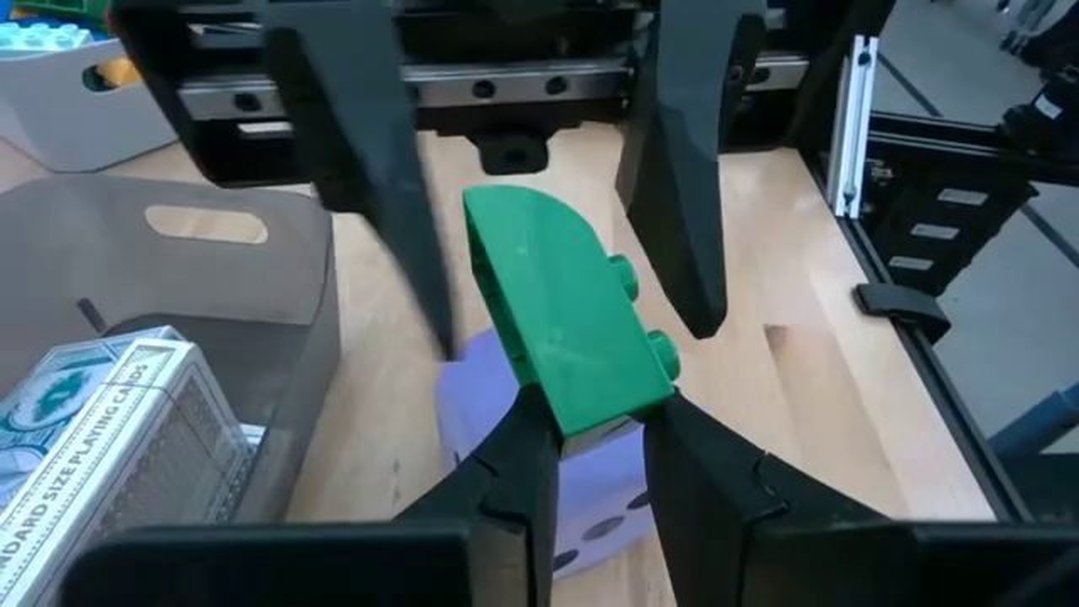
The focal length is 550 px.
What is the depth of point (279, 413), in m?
0.21
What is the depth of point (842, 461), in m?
0.28
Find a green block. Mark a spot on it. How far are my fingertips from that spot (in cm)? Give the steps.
Where the fingertips would meet: at (594, 405), depth ~ 11.0 cm
Green block: at (557, 289), depth ~ 9.4 cm
Forward = object depth - fingertip depth = 9.4 - 11.0 = -1.6 cm
Right of the fingertips ~ -0.8 cm
Down from the fingertips ~ -2.3 cm
Total distance = sqrt(forward**2 + right**2 + down**2) = sqrt((-1.6)**2 + (-0.8)**2 + (-2.3)**2) = 2.9 cm
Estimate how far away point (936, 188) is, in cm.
52.8
